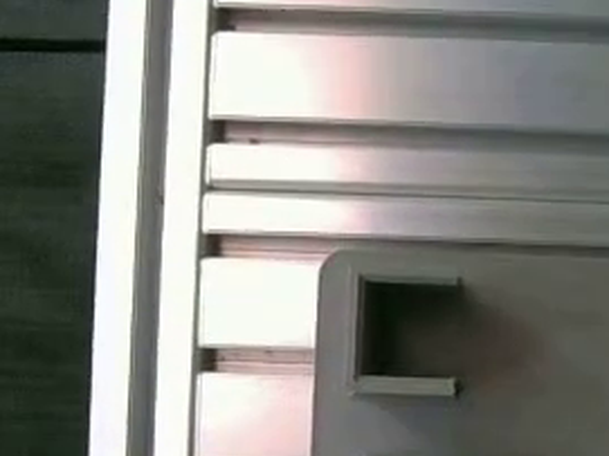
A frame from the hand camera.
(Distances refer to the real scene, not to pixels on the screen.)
Tell me how far it is between point [603, 257] and point [1, 174]. A rough figure will do. -> 4 feet.
Quick one: point [603, 257] nearer the lens than point [32, 102]? -> Yes.
Out of point [365, 268] and point [70, 192], which is closer in? -> Point [365, 268].
Compare point [68, 207] with point [126, 239]: which one is closer to the camera? -> Point [126, 239].
Find the distance between point [1, 174] and the camera. A rough figure will do. -> 4 feet.
I want to know how far point [126, 239] is from point [68, 207]. A rough figure will do. -> 3 feet.
I'm wondering how far point [365, 268] is from point [32, 102]. A rough figure will do. -> 4 feet.
